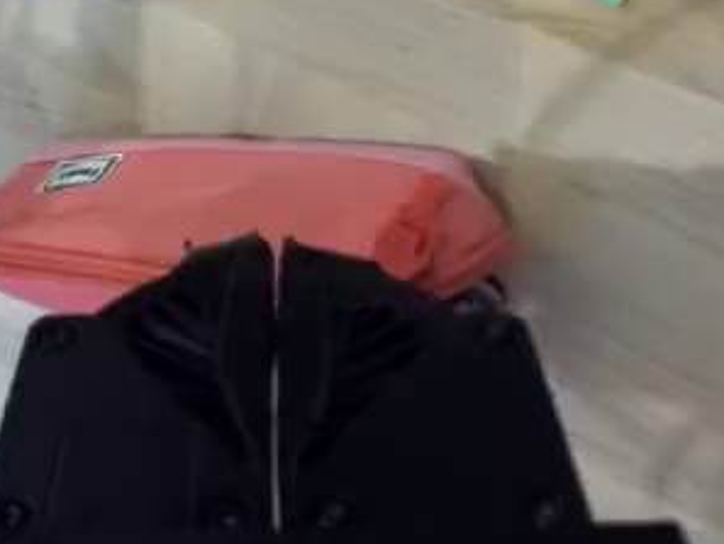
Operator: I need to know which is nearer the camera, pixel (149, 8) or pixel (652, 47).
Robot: pixel (652, 47)
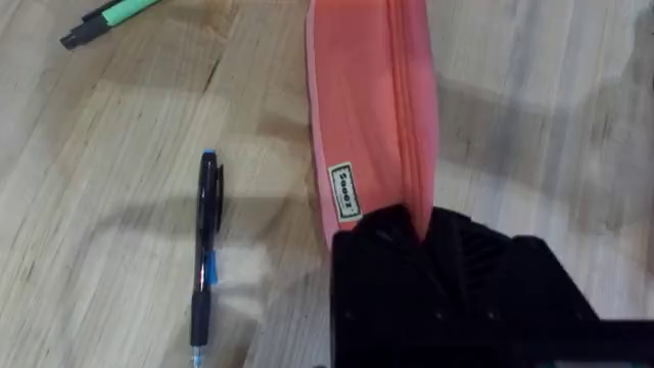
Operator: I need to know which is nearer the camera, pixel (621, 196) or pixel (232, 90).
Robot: pixel (232, 90)
